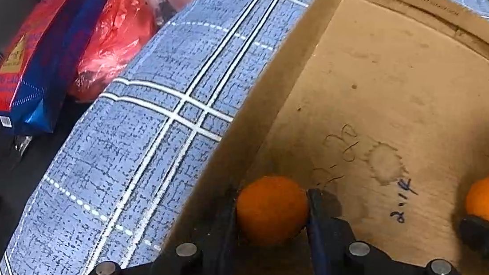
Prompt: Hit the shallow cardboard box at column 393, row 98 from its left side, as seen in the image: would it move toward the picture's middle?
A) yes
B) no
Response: B

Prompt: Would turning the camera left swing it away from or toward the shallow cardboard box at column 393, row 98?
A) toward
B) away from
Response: B

